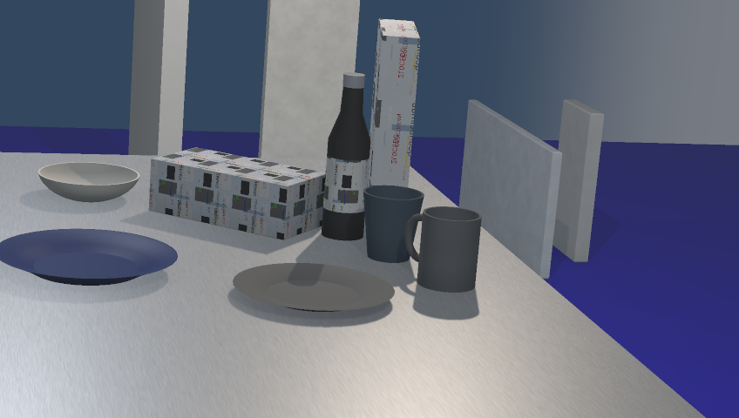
Judging from the image, how far is the plate at x=86, y=255 from the cup at x=389, y=220? [m] Format: JSON
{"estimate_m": 0.40}
Estimate depth: the spot at pixel x=340, y=209. [m] Format: JSON
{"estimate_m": 2.26}
How big is the depth gap between the bowl at x=88, y=174 and the spot at pixel x=334, y=296? [m] Format: JSON
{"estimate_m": 0.46}
Depth reading at the plate at x=86, y=255? [m] Format: JSON
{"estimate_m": 2.08}
